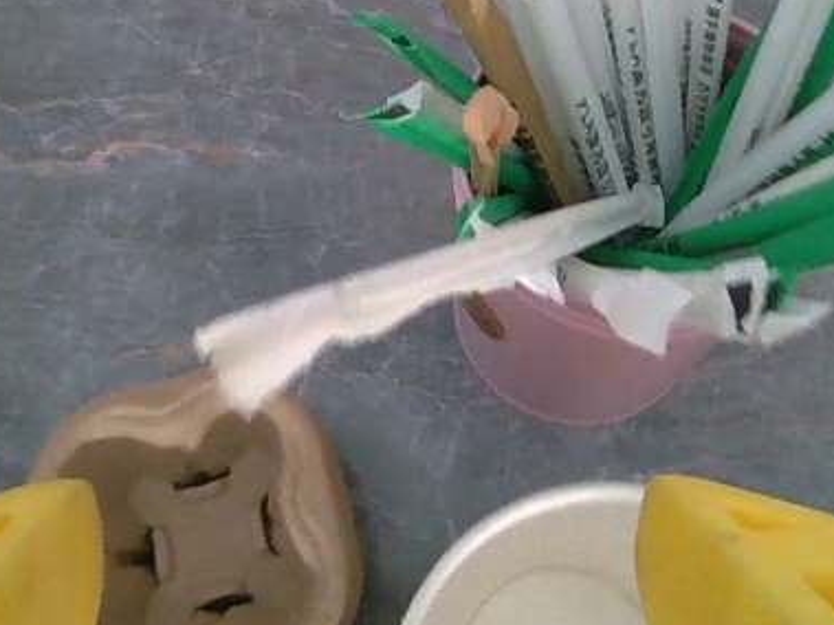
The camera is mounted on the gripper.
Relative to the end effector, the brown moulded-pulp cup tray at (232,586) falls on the left.
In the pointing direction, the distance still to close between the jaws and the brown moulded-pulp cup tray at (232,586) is 15.0 centimeters.
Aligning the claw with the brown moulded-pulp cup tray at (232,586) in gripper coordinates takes 4.9 centimeters left and 19.2 centimeters down.
